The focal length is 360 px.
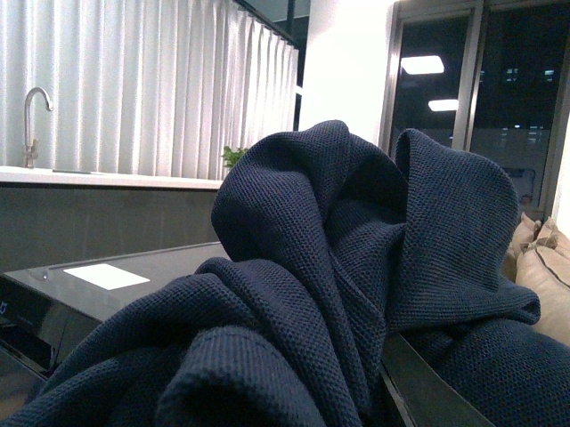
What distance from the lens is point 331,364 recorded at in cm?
6.2

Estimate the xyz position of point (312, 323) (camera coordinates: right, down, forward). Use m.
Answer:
(0.005, 0.019, 0.064)

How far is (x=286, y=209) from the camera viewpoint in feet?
0.265

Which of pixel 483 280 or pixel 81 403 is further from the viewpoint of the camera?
pixel 483 280

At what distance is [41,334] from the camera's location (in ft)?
1.469

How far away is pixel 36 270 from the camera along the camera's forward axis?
0.554 meters

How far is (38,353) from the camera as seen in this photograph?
44.4 cm

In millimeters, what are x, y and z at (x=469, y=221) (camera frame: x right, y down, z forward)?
(46, 1, 88)

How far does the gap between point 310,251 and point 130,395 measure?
0.045m

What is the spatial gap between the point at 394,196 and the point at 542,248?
4.176 feet

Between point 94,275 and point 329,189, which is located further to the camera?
point 94,275

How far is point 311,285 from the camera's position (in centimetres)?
7.0

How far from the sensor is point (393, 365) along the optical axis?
0.073 metres

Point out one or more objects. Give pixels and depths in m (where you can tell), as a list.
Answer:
- tap (28, 119)
- clothes (329, 268): 0.074 m

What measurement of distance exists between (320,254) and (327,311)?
0.48 inches

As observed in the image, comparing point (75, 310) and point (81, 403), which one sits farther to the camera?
point (75, 310)

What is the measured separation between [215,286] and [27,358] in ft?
1.727

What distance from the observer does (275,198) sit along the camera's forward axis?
0.083m
